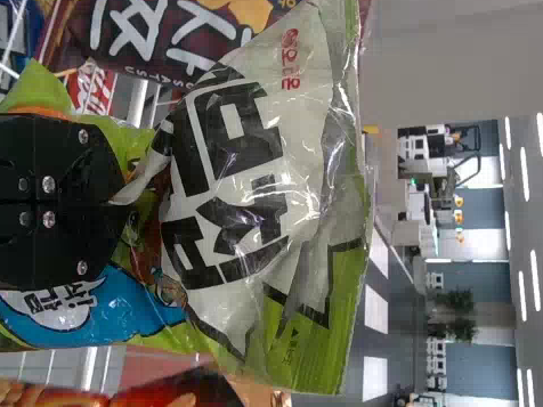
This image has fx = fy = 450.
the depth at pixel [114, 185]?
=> 15.7 cm
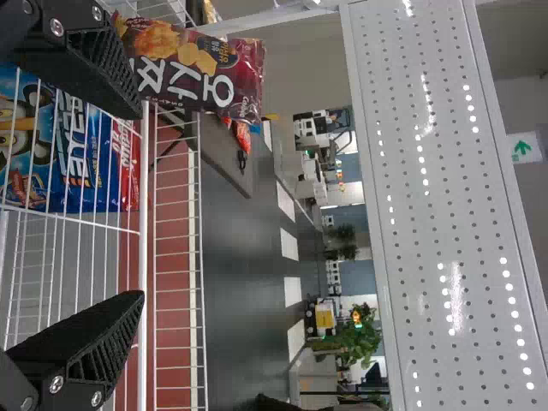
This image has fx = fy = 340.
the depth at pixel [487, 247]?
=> 41.8 cm
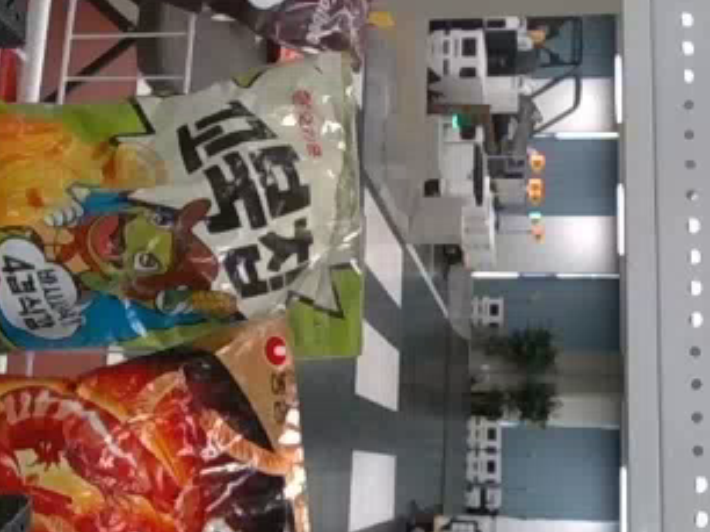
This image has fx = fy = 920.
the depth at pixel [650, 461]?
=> 43.6 cm
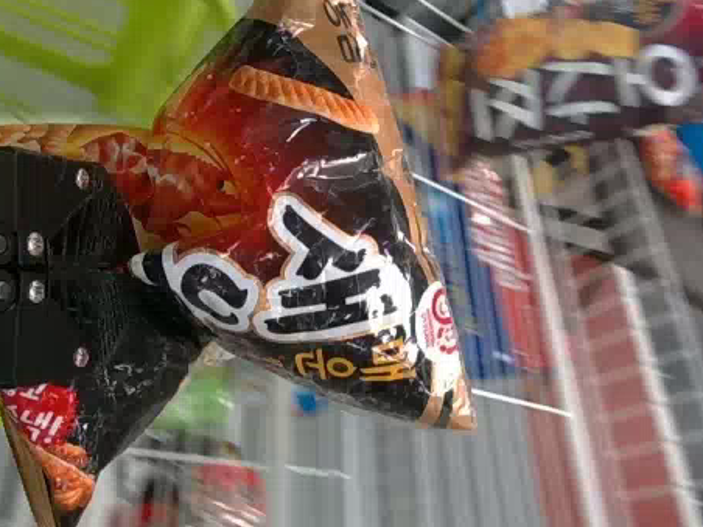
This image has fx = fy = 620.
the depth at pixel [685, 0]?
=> 45.3 cm
